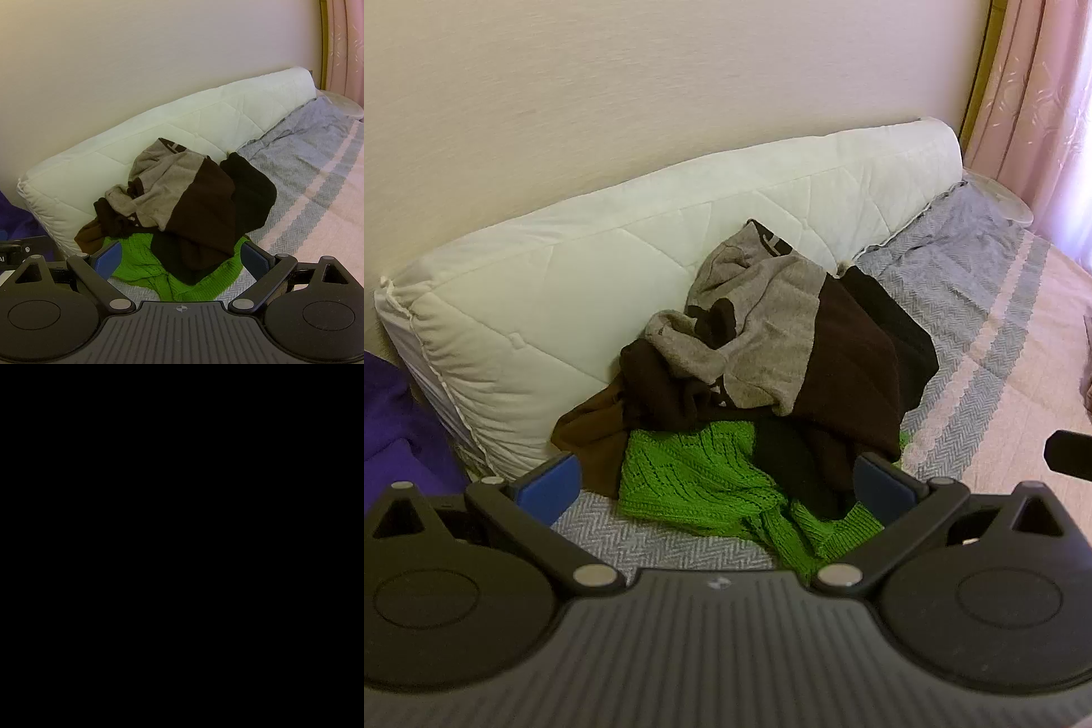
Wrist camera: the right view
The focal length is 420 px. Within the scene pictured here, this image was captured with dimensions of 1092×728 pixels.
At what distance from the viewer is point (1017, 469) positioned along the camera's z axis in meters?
0.52

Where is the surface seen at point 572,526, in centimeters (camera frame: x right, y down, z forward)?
(-16.5, 17.1, 40.0)

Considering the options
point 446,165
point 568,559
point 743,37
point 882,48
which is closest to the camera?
point 568,559

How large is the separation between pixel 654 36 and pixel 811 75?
0.35 meters

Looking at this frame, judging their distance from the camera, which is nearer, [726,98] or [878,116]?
[726,98]

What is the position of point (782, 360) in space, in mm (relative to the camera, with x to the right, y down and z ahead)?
(61, -5, 465)

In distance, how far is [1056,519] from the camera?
64mm

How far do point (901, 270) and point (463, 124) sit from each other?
2.414 ft

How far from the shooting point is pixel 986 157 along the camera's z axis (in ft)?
4.37

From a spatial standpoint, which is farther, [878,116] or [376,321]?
[878,116]

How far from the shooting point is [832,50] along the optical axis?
622 mm

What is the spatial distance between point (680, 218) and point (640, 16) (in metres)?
0.28

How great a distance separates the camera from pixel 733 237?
19.57 inches

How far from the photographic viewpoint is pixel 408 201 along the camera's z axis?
329 millimetres

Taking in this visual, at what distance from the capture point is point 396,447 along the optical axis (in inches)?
13.54

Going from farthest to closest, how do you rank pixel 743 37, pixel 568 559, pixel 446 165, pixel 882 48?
pixel 882 48
pixel 743 37
pixel 446 165
pixel 568 559

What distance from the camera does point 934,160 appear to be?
0.89 metres

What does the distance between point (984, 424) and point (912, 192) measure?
0.53 meters

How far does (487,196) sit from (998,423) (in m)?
0.78

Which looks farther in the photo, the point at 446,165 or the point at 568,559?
the point at 446,165

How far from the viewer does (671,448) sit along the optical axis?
445 mm

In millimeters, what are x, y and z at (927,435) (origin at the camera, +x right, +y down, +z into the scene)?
(286, 102, 548)

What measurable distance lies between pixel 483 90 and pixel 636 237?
0.25 m
